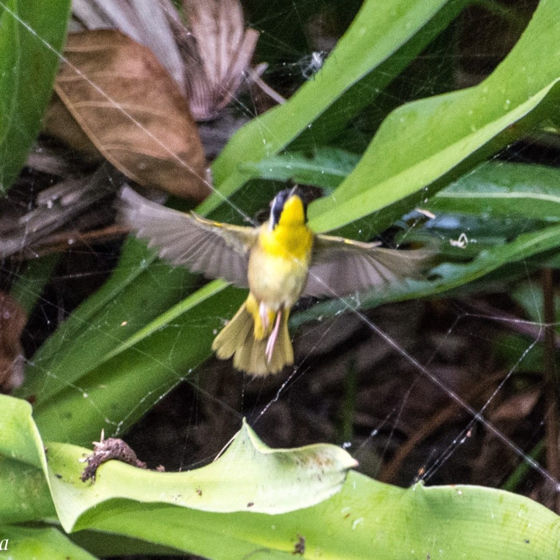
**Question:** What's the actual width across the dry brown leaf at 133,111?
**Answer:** My estimate is 2.5 inches.

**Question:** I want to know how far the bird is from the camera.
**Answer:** The depth is 20.2 inches.

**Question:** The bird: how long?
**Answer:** I'd guess 6.7 inches.

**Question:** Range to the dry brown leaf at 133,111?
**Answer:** 23.5 inches or so.

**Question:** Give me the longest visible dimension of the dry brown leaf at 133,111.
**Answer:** I'd put the dry brown leaf at 133,111 at 5.2 inches.

